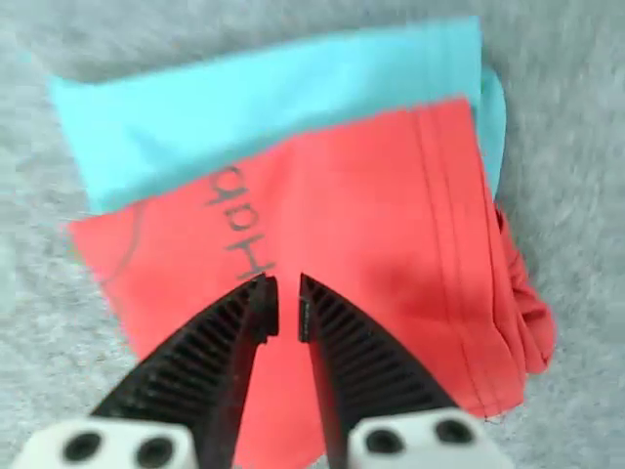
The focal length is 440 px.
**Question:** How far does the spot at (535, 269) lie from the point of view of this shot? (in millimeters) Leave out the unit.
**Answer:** 220

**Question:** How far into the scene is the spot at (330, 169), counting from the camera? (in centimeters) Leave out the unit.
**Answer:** 16.2

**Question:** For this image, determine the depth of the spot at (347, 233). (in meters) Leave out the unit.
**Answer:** 0.170

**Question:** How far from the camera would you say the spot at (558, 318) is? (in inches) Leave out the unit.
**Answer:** 9.0

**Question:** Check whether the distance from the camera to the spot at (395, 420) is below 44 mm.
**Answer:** No

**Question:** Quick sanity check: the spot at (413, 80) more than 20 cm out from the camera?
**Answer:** No

